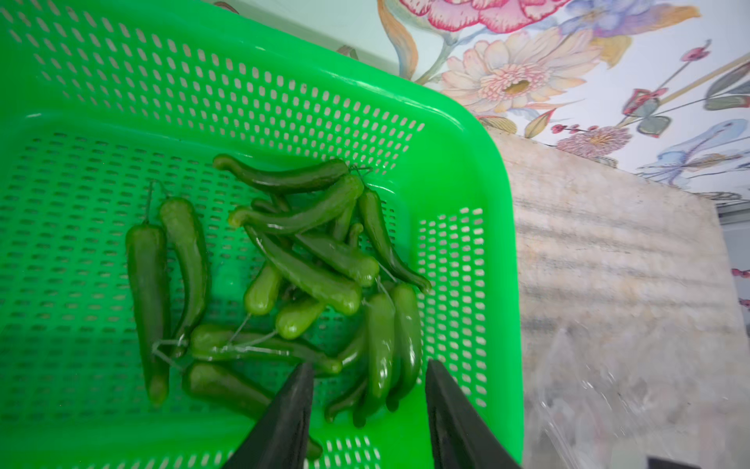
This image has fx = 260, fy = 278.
The small green peppers are the destination. Which way should the green basket near (x=499, y=243) be pushed: left or right? Return JSON.
Answer:
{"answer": "left"}
gripper goes 0.04 metres forward, fingertips past the small green peppers? Return JSON.
Answer:
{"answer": false}
